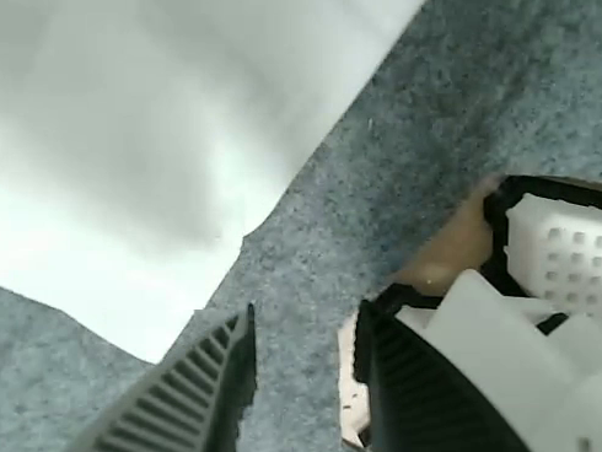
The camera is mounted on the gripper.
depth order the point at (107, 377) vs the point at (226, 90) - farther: The point at (107, 377).
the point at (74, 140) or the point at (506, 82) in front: The point at (74, 140).
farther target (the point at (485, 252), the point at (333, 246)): The point at (485, 252).
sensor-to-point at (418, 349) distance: 4.3 inches.
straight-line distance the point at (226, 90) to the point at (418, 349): 2.9 inches.
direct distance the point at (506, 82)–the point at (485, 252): 2.6 inches.
